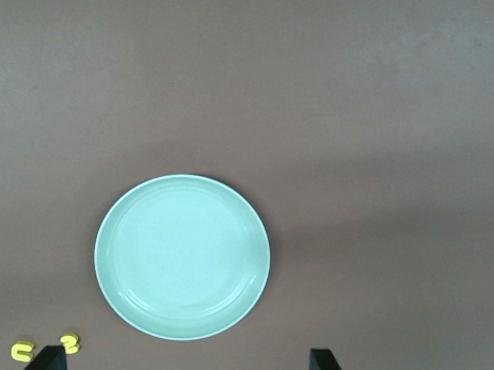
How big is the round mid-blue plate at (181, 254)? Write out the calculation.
Physical size ≈ 19.7 cm
Opposite edges: (94, 257), (269, 257)
Size in pixels = 269 − 94 = 175 px
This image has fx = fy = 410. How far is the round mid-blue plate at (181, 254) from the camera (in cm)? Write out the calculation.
Depth = focal length × physical size ÷ size in pixels = 410 × 19.7 ÷ 175 = 46.2 cm
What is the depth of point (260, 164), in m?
0.472
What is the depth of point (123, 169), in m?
0.468
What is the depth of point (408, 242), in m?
0.499
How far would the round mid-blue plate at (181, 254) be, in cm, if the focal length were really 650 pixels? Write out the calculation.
Depth = focal length × physical size ÷ size in pixels = 650 × 19.7 ÷ 175 = 73.2 cm
